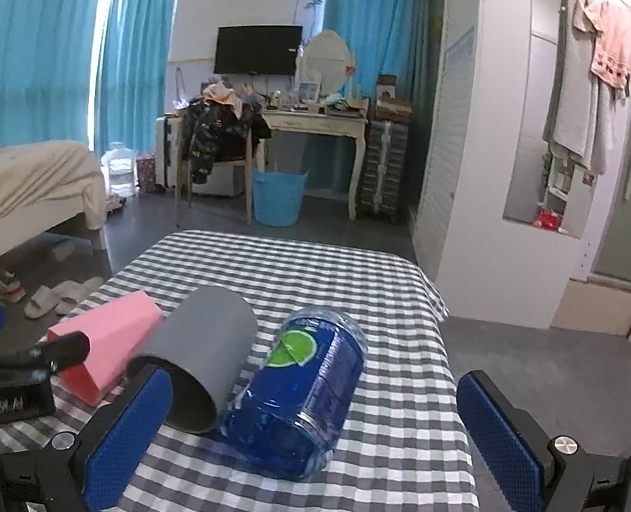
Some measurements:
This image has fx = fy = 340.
Where in the image do you see the pink cup, and how far from the camera (in metres)? Answer "n/a" if you can't see it. (111, 341), 0.22 m
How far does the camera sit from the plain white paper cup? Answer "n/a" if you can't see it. n/a
which one is more distant pixel (445, 289) or pixel (294, 1) Pixel (294, 1).
What depth would a depth sensor at the camera report for the blue-labelled cup? Answer "n/a" if you can't see it. About 0.18 m.
